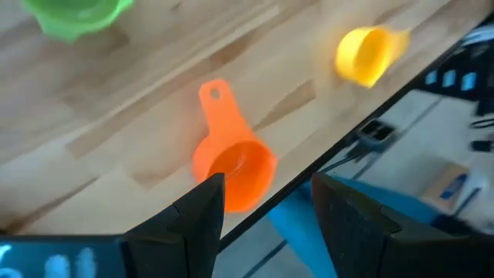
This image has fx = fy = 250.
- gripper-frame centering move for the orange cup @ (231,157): 3.2 cm left / 6.5 cm down
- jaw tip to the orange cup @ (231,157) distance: 19.1 cm
